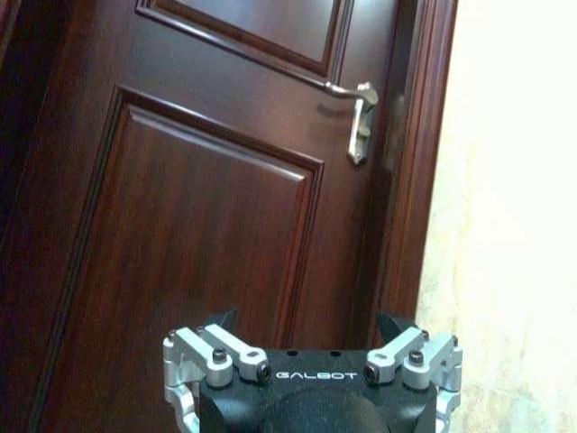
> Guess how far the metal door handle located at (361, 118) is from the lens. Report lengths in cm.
65.9
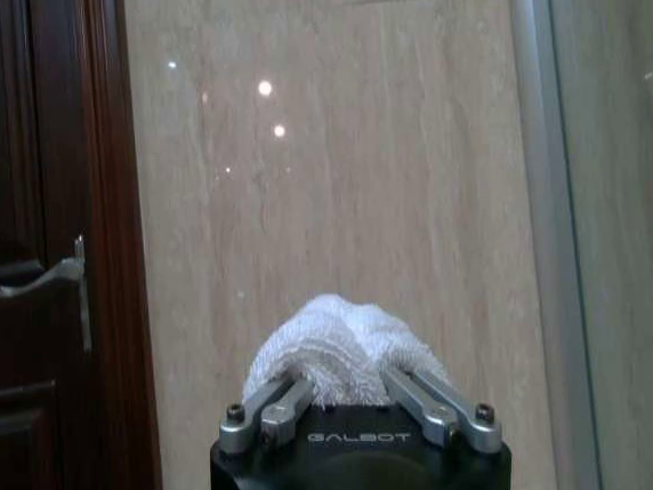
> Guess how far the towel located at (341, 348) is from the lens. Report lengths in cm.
15.7
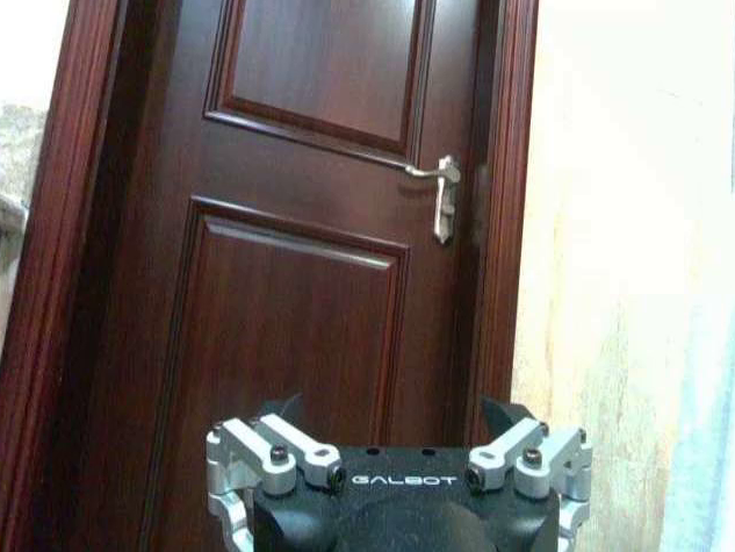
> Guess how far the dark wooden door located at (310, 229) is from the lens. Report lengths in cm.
77.7
